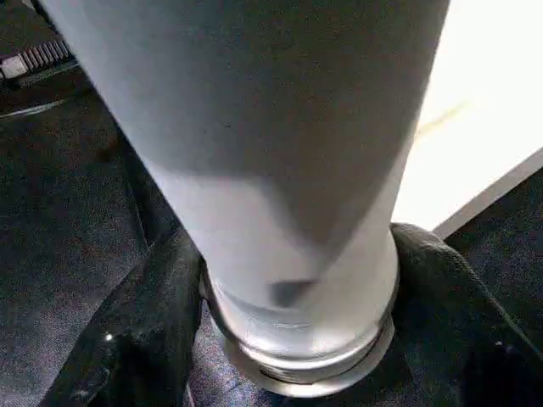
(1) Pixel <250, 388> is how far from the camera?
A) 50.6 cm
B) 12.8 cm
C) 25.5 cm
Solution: B)
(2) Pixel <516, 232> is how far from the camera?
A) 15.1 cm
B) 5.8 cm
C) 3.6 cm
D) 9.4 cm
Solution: A)
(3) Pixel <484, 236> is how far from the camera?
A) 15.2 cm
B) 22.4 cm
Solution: A)
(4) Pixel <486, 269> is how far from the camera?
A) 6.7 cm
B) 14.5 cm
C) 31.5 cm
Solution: B)
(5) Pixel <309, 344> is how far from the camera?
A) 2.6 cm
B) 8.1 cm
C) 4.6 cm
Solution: B)
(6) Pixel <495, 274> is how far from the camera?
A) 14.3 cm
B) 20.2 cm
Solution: A)
